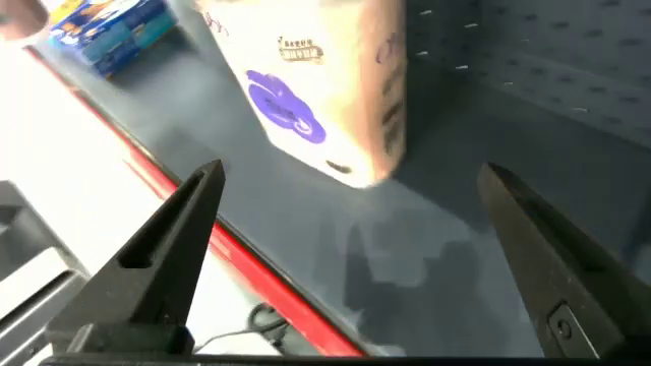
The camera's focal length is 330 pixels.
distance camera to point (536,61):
0.310 m
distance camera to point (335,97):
0.225 m
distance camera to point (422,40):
0.379 m
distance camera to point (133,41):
0.496 m
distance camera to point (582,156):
0.303 m
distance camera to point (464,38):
0.342 m
